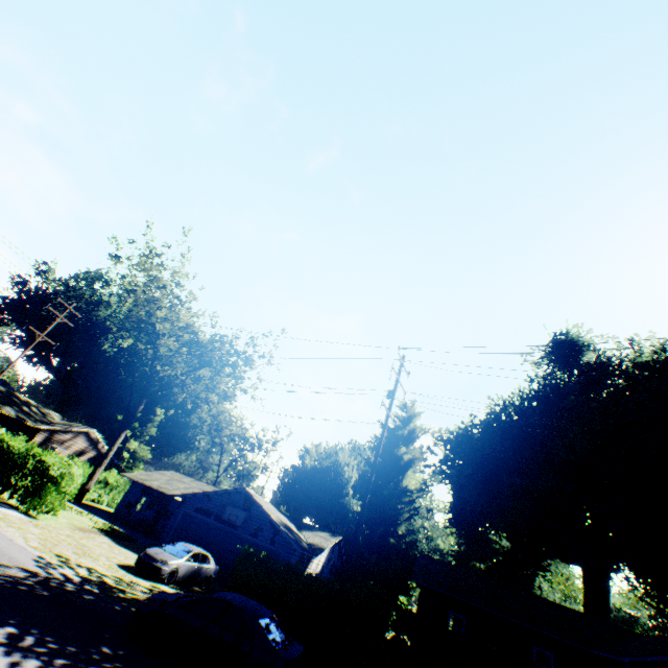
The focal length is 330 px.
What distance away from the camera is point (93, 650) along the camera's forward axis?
7.64 m

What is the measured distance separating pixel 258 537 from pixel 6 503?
48.1 ft

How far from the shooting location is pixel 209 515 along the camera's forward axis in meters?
25.2

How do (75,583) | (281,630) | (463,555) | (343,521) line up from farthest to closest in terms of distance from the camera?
(463,555), (343,521), (75,583), (281,630)

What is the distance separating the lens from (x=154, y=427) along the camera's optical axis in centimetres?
6331

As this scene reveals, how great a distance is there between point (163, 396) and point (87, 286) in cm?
2652

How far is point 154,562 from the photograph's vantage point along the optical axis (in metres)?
15.8

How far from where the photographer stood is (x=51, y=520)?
1923 centimetres

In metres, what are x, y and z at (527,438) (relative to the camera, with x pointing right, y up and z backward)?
(17.87, -9.68, -30.83)

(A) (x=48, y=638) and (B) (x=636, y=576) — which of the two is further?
(B) (x=636, y=576)

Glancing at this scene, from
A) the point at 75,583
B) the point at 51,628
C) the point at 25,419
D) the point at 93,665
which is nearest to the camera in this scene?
the point at 93,665

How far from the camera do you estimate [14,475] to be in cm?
1931

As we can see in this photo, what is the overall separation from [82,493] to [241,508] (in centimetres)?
1808

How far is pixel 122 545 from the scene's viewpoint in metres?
20.6

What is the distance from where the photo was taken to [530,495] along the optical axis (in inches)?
1096

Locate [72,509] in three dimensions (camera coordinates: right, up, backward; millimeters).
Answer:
(-20194, -13584, -25797)

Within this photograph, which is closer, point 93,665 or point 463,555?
point 93,665

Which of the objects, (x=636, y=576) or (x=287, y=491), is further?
(x=287, y=491)

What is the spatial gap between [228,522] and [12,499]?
1310 centimetres

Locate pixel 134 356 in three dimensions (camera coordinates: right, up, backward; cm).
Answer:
(-3686, -414, -6159)

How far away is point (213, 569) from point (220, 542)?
5.67 m

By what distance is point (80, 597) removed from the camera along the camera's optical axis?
1020 centimetres

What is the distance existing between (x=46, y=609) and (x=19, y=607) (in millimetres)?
710
